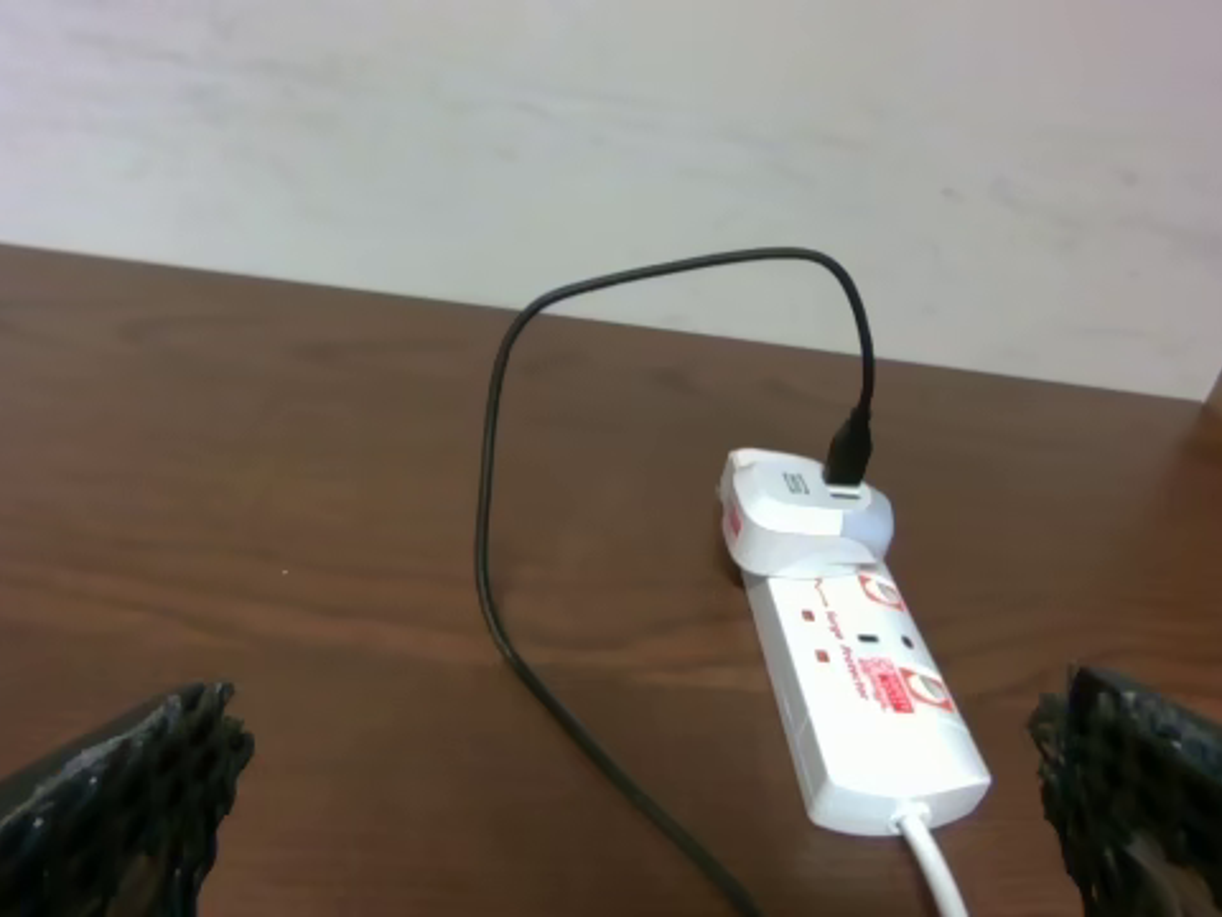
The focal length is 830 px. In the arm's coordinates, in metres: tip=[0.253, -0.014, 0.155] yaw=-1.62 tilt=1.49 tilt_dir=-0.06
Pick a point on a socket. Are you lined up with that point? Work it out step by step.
Socket: at (861, 676)
Where the gripper would land if lowered straight down: below the picture
Offset right in the picture ~ 0.104 m
Offset up in the picture ~ 0.157 m
Picture right, in the arm's axes = (cos(yaw), sin(yaw)) = (cos(-1.62), sin(-1.62)) = (-0.049, -0.999)
Picture up, in the arm's axes = (-sin(yaw), cos(yaw)) = (0.999, -0.049)
Move = offset right * picture right + offset up * picture up = 0.104 * (-0.049, -0.999) + 0.157 * (0.999, -0.049) = (0.152, -0.112) m
Target = tip + move = (0.253, -0.014) + (0.152, -0.112) = (0.405, -0.126) m
Distance to move = sqrt(0.152**2 + (-0.112)**2) = 0.189 m
Lined up (within 0.02 m)? 0.189 >= 0.02, so no
